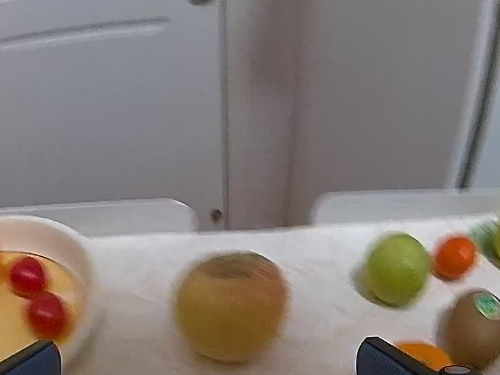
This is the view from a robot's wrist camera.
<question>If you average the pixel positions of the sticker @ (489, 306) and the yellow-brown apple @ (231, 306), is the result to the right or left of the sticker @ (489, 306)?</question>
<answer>Left</answer>
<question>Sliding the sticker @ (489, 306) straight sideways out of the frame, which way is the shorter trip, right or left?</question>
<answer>Right</answer>
